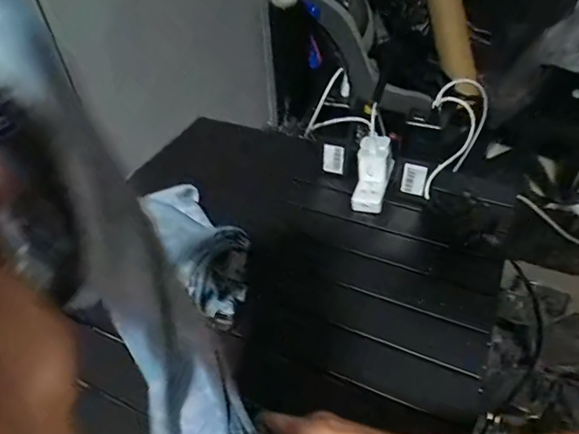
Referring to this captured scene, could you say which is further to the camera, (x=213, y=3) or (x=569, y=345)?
(x=213, y=3)

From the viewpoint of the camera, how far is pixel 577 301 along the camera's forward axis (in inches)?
42.54

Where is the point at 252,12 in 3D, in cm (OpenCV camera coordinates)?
(-9.4, -52.1, 112.3)

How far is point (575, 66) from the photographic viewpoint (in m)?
1.058

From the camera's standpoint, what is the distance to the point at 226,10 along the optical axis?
1121 millimetres

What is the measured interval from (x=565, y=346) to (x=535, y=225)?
0.354m

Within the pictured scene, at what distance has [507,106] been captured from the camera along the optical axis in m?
1.196

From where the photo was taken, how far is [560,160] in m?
1.422

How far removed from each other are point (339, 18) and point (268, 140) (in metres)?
0.534

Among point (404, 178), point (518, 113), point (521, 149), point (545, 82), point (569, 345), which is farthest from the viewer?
point (521, 149)

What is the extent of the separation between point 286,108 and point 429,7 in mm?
480

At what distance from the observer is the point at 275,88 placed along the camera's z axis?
4.327 ft

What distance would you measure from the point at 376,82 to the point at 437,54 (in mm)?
195

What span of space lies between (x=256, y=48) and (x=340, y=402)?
0.946 meters

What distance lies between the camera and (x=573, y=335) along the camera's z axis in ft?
3.064

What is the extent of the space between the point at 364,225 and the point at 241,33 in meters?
0.772

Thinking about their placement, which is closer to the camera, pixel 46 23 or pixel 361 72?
pixel 46 23

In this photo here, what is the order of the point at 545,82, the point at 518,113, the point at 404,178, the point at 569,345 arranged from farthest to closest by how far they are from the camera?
the point at 518,113
the point at 545,82
the point at 569,345
the point at 404,178

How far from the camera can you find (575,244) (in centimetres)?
114.1

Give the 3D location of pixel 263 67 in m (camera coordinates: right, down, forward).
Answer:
(-0.074, -0.428, 1.261)

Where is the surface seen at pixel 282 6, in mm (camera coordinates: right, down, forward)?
(-19, -553, 1158)

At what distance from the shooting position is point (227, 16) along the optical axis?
1137 mm

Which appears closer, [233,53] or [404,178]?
[404,178]
